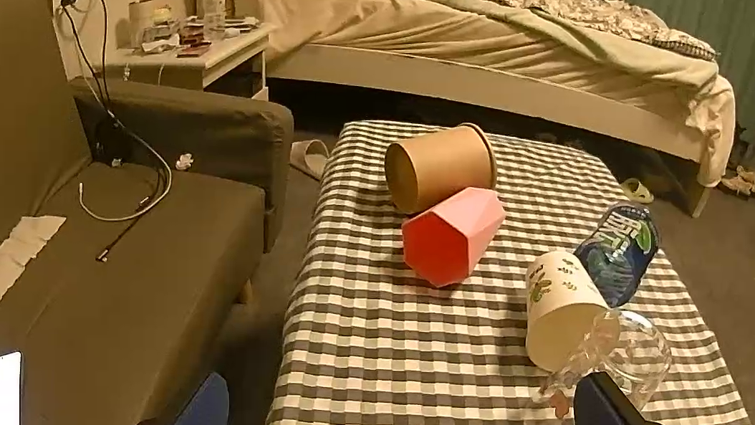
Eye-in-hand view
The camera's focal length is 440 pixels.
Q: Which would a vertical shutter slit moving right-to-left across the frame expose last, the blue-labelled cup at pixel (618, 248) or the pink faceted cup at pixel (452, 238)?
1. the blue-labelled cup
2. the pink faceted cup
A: 2
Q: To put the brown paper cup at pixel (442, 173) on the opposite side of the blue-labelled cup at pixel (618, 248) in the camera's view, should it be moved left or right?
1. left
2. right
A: 2
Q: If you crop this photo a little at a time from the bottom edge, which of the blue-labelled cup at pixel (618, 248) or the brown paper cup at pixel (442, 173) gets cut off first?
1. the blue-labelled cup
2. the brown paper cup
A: 1
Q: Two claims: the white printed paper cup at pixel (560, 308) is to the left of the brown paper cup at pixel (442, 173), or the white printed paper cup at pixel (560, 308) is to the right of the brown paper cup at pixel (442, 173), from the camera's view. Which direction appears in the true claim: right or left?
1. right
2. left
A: 1
